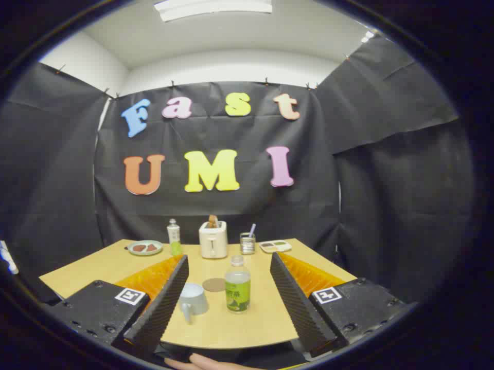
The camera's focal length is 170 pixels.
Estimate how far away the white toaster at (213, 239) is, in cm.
71.0
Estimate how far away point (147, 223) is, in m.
0.938
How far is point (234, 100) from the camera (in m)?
1.024
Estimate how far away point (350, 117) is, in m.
0.721
